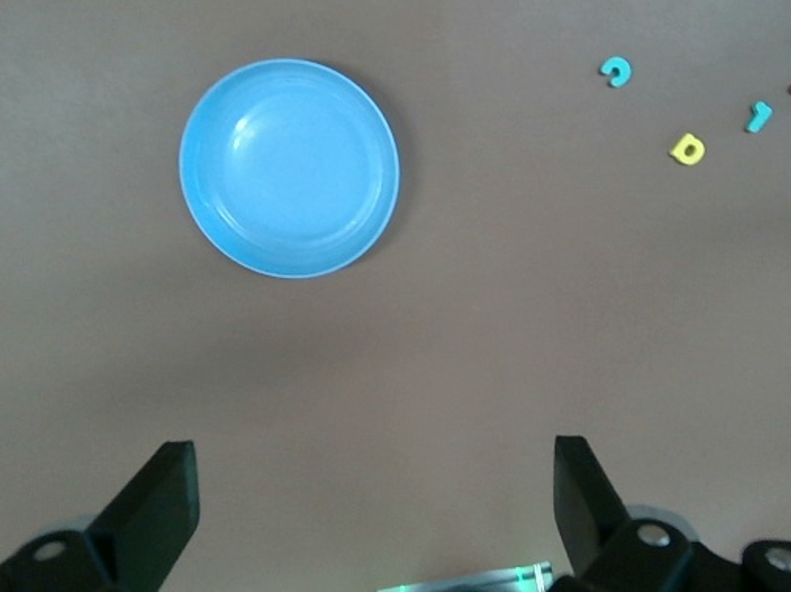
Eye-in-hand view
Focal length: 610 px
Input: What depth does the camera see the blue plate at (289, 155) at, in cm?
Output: 56.3 centimetres.
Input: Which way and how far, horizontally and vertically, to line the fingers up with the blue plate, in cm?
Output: 10.9 centimetres to the left, 9.0 centimetres up.
